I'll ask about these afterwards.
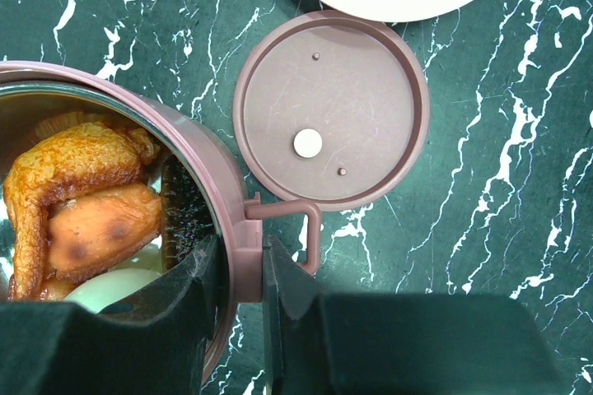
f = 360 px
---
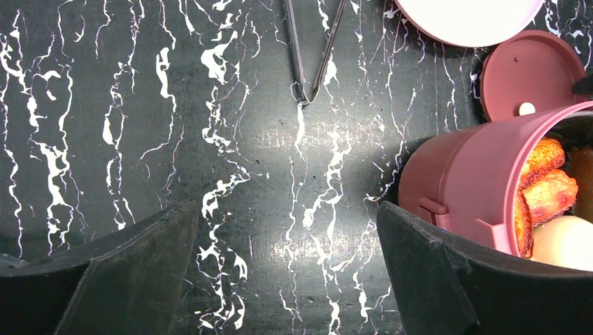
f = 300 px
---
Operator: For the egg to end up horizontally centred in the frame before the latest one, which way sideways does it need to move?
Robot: Right.
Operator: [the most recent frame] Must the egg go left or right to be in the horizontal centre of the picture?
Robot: Left.
